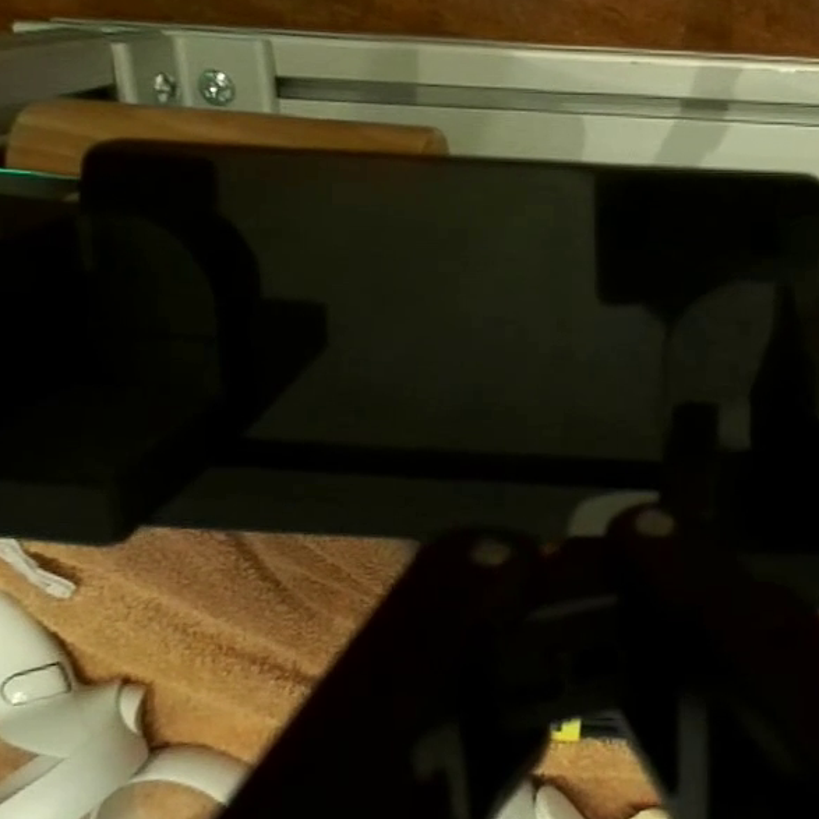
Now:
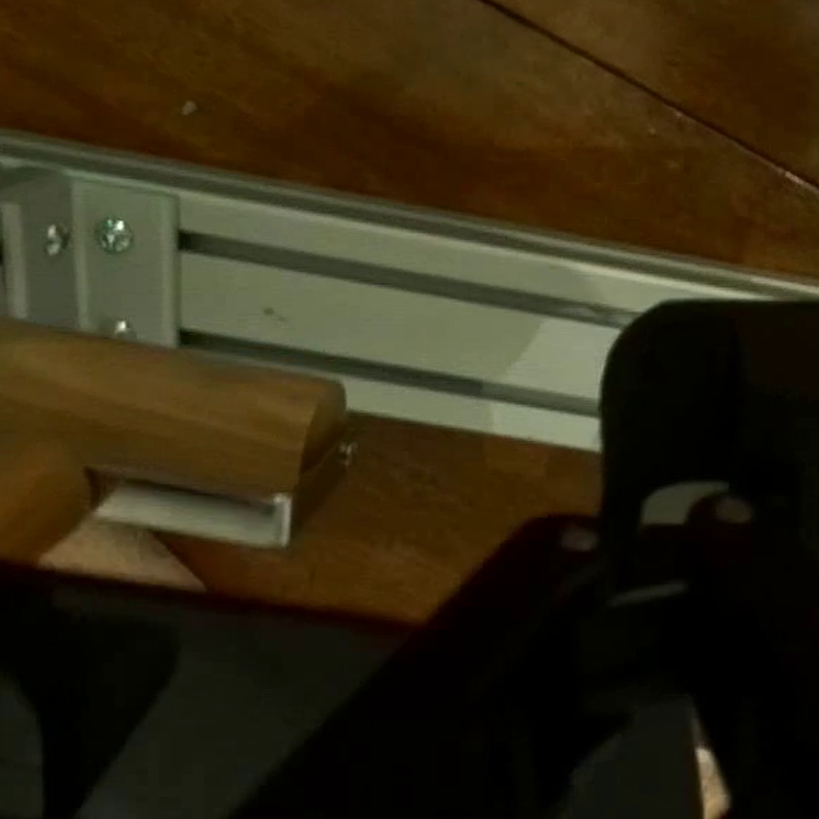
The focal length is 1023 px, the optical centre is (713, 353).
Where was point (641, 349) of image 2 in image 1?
moved
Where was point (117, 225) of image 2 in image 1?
[218, 77]
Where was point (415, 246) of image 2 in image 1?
[499, 61]
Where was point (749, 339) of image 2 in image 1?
moved
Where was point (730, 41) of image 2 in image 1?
out of view
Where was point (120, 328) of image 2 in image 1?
hidden
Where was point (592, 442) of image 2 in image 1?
hidden
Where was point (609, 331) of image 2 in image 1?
[697, 125]
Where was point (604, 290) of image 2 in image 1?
[688, 82]
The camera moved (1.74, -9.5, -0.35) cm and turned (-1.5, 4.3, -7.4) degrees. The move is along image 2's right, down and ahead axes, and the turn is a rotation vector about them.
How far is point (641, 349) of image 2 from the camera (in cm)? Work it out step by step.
Same point in image 1: it moved, so can't triangulate
Estimated depth ≈ 17.3 cm
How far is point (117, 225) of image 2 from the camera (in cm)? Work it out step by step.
Same point in image 1: (218, 77)
Lens distortion: small
Corrected for the turn = (218, 77) rotated by (1.5, -4.3, 7.4) degrees = (159, -33)
Shift in y = -33 − 225 = -258 px
Pixels from centre = -33 − 353 = -386 px
Depth = (focal length × move down − pixels from centre × move ahead) ÷ shift = (1023 × (-9.5) − (-386) × (-0.35)) ÷ (-258) = (-9718.5 − 135.1) ÷ (-258) = -9853.6 ÷ (-258) = 38.2 cm
